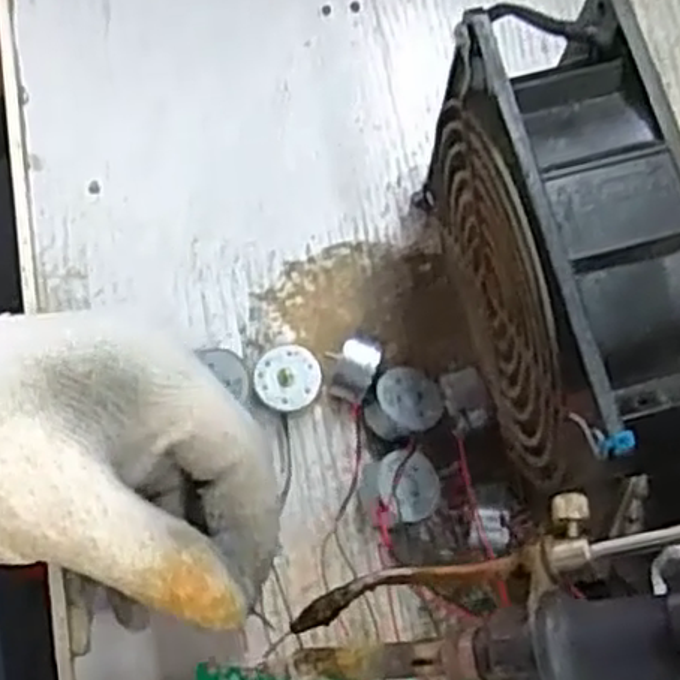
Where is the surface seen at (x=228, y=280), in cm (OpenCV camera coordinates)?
(-4.1, -2.2, 34.1)

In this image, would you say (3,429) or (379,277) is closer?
(3,429)

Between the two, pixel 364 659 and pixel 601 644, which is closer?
pixel 601 644

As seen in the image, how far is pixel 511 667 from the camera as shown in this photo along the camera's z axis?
19.7 cm

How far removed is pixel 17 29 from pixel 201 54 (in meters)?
0.07

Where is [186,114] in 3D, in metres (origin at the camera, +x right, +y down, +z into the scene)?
(-0.060, -0.088, 0.362)

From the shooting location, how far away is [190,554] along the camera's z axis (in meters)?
0.25

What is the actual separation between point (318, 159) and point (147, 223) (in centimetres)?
6.9

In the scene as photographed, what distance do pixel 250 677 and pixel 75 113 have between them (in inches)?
8.60

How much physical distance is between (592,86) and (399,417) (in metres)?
0.12

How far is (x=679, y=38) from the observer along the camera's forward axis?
365 millimetres

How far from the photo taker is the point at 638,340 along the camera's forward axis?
229mm

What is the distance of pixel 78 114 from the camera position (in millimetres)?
358

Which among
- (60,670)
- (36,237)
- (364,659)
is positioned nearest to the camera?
(364,659)

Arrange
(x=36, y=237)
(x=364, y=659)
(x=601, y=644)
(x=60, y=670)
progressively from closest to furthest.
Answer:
(x=601, y=644) < (x=364, y=659) < (x=60, y=670) < (x=36, y=237)

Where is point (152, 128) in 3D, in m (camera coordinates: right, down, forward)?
(-0.073, -0.082, 0.360)

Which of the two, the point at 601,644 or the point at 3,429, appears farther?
the point at 3,429

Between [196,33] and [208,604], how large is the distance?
225 mm

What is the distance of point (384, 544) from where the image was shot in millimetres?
322

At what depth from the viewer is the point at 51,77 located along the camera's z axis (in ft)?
1.18

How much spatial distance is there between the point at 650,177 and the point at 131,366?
0.14 m

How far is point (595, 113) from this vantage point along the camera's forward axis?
0.782 feet

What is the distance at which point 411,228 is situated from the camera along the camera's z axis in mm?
348
